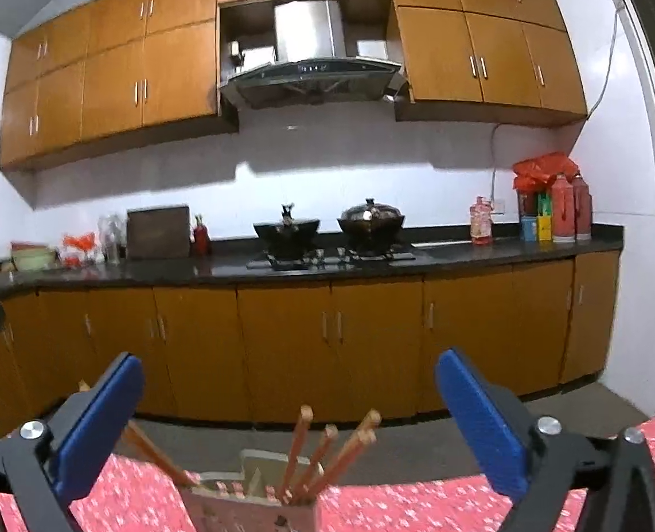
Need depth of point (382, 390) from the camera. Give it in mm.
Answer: 1480 millimetres.
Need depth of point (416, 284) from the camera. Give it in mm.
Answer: 1398 millimetres.
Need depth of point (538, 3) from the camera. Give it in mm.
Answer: 1366 millimetres.
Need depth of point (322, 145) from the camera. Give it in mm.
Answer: 1865 millimetres.
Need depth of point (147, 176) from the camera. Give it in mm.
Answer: 1881 millimetres.
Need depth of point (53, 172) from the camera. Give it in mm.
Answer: 1868 millimetres.
